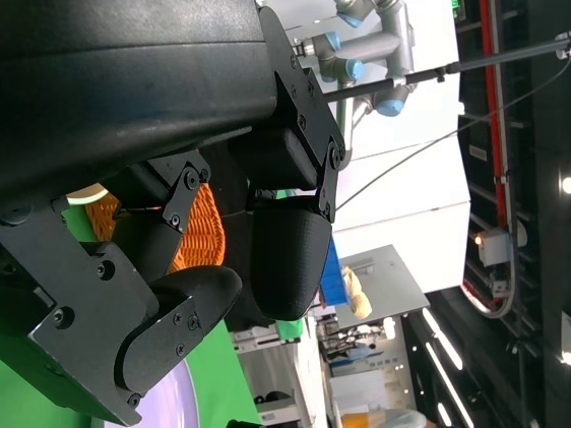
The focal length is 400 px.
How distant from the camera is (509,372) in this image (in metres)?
5.364

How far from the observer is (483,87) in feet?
15.540

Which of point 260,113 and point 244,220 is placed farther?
point 244,220

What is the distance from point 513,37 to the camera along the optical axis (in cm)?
398.7

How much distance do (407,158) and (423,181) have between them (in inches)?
7.33

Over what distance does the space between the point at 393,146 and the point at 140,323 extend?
2.357 m

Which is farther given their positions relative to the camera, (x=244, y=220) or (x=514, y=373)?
(x=514, y=373)

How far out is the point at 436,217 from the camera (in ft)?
8.101

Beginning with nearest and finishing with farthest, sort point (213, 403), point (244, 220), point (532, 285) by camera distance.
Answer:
point (213, 403) < point (244, 220) < point (532, 285)

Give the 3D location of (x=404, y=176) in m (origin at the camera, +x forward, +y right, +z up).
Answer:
(2.347, 0.701, 0.220)

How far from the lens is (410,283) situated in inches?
65.80

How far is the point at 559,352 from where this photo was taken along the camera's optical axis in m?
4.416

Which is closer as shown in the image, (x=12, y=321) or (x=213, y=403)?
(x=12, y=321)

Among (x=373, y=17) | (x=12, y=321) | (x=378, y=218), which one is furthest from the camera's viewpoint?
(x=378, y=218)

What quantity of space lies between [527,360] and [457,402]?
126.7cm

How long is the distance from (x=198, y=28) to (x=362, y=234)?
2466 millimetres

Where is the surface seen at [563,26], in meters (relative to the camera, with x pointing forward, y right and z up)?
(3.276, 2.289, 1.540)

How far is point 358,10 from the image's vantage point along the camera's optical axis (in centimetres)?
176.8

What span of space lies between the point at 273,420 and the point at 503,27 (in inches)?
168.58

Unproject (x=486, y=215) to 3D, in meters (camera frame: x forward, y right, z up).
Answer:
(5.317, 2.695, -0.015)

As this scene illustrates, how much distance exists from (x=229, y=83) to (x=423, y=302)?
5.270 feet

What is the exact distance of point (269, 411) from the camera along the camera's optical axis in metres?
1.460

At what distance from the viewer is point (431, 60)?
6.827 ft
